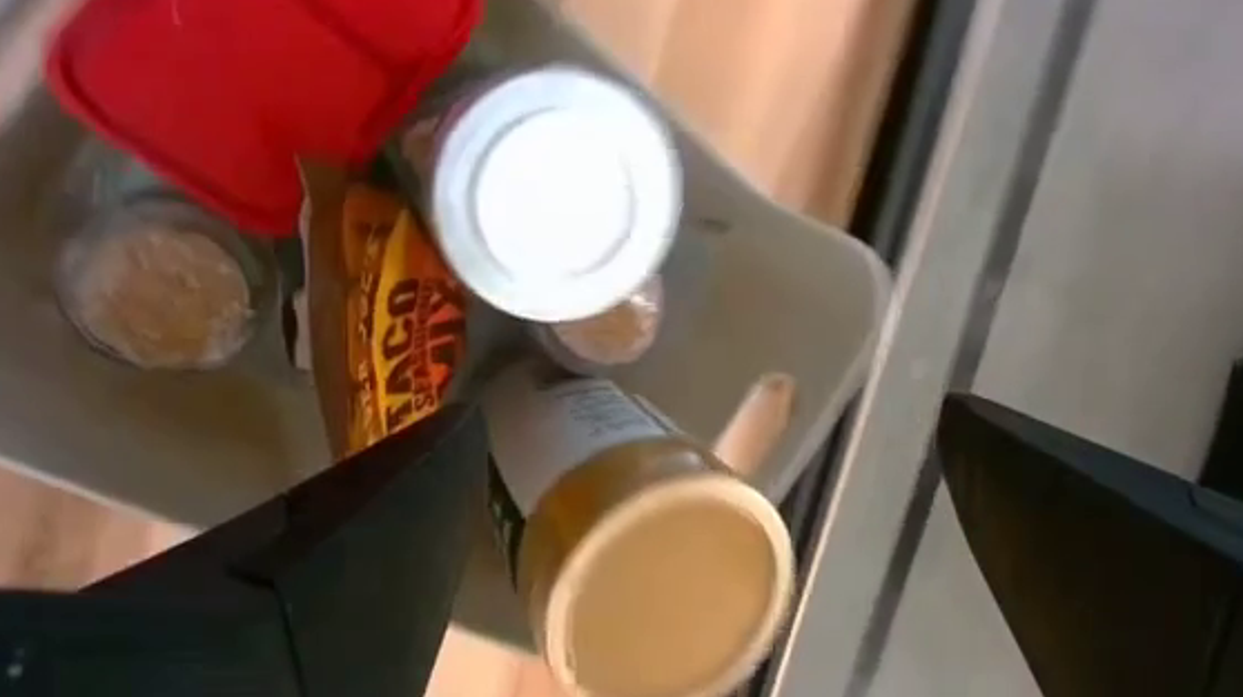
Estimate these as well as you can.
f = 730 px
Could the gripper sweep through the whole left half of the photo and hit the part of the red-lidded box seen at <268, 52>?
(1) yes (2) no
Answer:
1
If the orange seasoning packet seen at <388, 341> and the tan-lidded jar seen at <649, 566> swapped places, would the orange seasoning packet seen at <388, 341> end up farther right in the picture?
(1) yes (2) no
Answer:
1
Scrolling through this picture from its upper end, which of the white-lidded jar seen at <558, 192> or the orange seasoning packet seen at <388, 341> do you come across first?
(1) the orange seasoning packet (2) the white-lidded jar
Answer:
2
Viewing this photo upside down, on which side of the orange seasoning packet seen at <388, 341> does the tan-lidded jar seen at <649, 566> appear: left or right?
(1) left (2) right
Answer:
1
